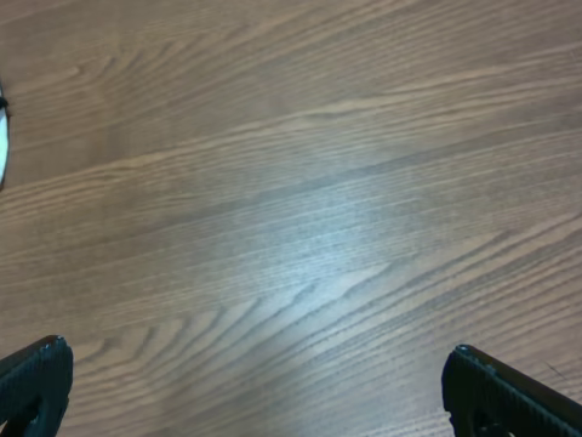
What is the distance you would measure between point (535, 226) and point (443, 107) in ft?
0.449

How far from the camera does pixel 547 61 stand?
413 mm

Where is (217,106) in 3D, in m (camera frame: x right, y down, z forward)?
(-0.073, -0.112, 0.387)

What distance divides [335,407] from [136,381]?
16.1 cm

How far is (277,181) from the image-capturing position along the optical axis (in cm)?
36.5

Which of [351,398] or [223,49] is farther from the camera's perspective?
[223,49]

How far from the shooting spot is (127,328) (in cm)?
32.3

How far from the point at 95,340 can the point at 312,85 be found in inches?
12.21

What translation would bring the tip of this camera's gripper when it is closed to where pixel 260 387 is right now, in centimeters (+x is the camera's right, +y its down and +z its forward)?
(-1.7, 10.1, 21.9)

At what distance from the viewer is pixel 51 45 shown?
15.92 inches

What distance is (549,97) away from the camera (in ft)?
1.313

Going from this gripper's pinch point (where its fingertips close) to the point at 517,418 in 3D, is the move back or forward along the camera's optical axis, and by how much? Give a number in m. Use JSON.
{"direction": "back", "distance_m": 0.022}

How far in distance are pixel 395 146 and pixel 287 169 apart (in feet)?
0.343

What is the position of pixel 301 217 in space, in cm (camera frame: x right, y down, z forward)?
(0.8, -0.1, 35.6)

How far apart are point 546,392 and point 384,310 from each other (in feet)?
0.885

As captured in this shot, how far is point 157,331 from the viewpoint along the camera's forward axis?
32.3 centimetres

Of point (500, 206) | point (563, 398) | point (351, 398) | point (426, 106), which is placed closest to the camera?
point (563, 398)

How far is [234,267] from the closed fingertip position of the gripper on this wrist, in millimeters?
249

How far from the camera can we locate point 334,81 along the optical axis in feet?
1.308

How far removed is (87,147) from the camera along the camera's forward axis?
37.0 centimetres

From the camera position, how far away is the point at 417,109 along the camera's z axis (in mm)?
392

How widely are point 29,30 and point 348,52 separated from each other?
1.143ft

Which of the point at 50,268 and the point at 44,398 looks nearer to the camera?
the point at 44,398

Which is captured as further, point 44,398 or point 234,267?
point 234,267

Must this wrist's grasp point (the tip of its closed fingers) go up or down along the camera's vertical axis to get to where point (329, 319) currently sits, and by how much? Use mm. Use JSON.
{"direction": "down", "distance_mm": 50}

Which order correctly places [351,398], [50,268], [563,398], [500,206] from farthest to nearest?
[500,206] → [50,268] → [351,398] → [563,398]

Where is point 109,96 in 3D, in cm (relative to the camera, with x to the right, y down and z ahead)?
(-18.5, -12.4, 38.7)
